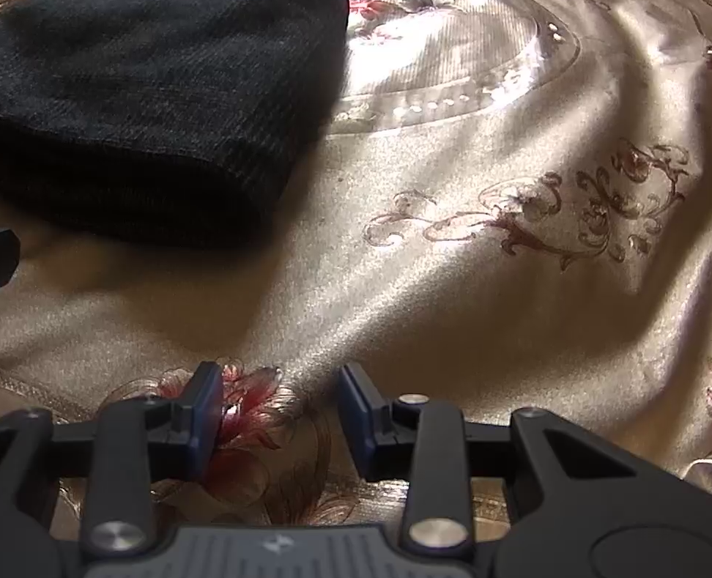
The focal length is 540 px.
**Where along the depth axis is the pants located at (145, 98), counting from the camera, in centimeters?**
21.4 cm

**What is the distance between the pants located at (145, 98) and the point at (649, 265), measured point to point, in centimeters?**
23.5 cm

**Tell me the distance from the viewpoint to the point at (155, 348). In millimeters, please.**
185 mm

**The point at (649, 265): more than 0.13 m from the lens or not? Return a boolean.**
True

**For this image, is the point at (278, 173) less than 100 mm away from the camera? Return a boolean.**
False

